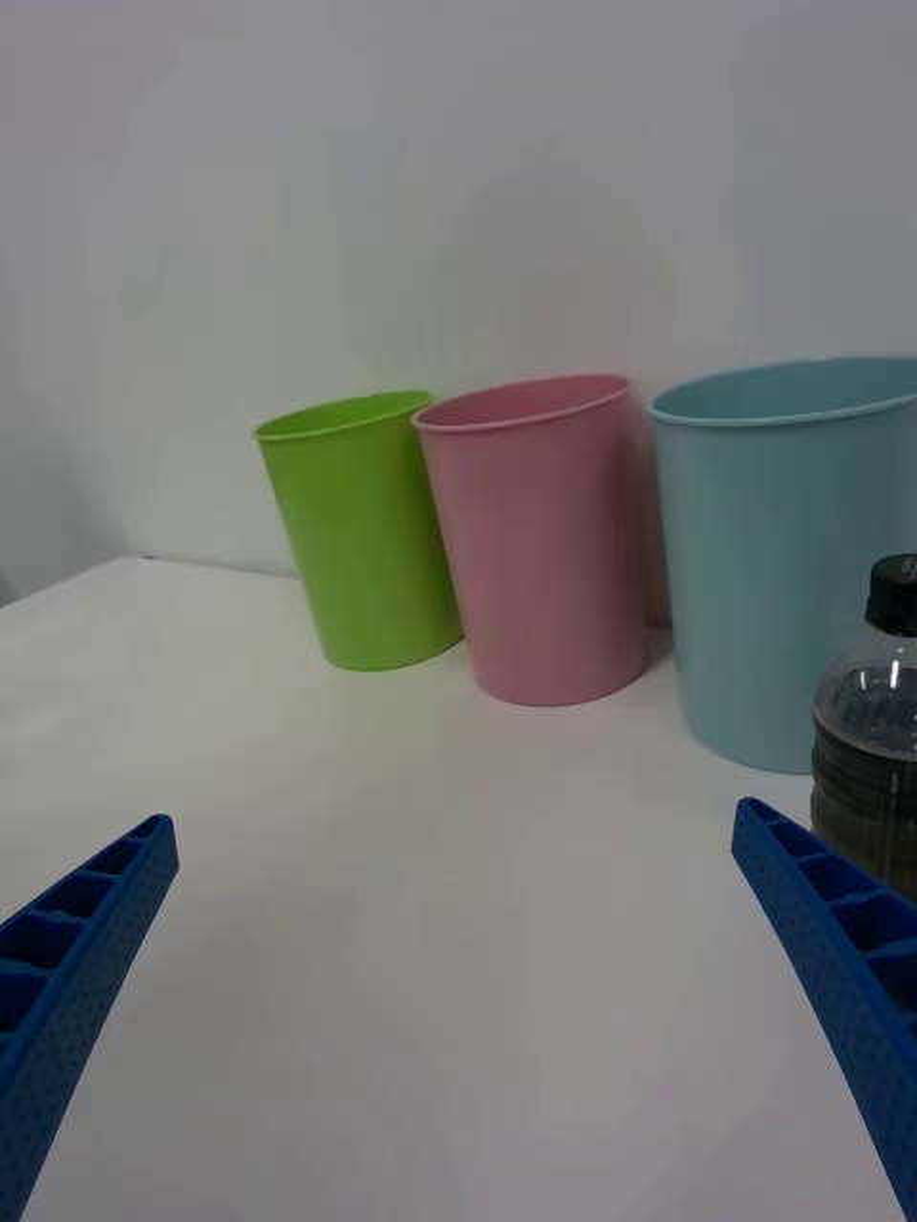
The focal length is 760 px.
the bottle at 864,760 distance from the light blue bin at 774,516 (centimeters) = 14.8
the pink bin at 535,510 size along longest axis (centimeters) = 26.4
the pink bin at 535,510 est. width (centimeters) = 14.0
the pink bin at 535,510 distance from lens (centimeters) = 51.1
the lime green bin at 354,503/the light blue bin at 774,516 farther from lens = lime green bin
the bottle observed depth (centimeters) = 29.4
